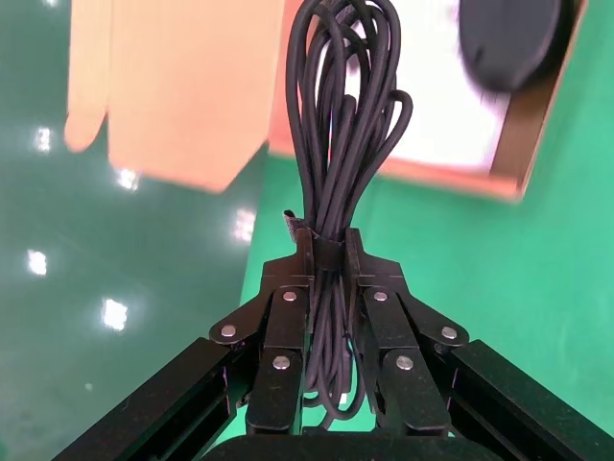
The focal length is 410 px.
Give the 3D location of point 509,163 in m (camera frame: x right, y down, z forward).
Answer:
(0.117, -0.039, 0.242)

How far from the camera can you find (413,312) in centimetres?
11.4

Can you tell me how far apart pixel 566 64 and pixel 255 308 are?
0.672 ft

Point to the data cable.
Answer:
[339, 125]

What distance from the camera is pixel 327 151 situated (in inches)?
6.11

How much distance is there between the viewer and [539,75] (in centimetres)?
22.1

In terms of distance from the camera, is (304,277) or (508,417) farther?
(304,277)

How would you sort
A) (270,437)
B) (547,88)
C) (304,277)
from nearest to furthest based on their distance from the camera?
(270,437) < (304,277) < (547,88)

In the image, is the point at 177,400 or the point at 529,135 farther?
the point at 529,135

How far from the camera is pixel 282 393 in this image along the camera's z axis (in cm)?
8.4

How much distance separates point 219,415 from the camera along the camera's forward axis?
0.097 metres

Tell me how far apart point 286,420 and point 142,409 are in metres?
0.028

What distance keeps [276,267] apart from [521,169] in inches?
6.86

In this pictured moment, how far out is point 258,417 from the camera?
0.078 m

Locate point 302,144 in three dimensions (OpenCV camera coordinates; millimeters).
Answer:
(-2, -32, 154)

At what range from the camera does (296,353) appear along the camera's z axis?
0.095 meters

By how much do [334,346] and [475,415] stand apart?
70mm

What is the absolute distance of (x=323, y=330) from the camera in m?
0.157
